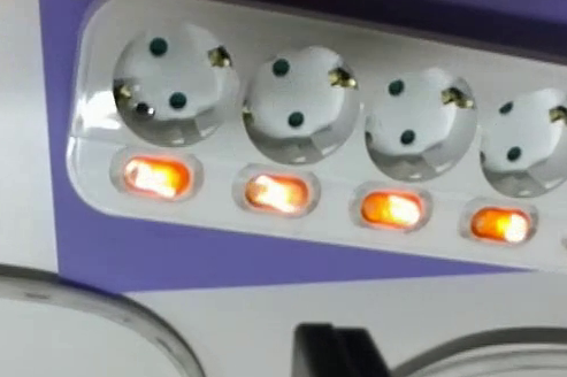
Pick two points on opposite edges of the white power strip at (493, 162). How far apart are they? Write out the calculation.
True size ≈ 7.4 cm
Opposite edges: (478, 263), (509, 56)
Size in pixels = √((509 - 478)² + (263 - 56)²) = 209 px
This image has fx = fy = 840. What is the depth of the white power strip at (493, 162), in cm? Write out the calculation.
Depth = focal length · true size / size in pixels = 840 · 7.4 / 209 = 29.7 cm
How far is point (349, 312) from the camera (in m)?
0.354
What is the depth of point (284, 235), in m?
0.294
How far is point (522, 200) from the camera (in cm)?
29.8
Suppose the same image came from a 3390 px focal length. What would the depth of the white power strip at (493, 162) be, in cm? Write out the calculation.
Depth = focal length · true size / size in pixels = 3390 · 7.4 / 209 = 120.0 cm
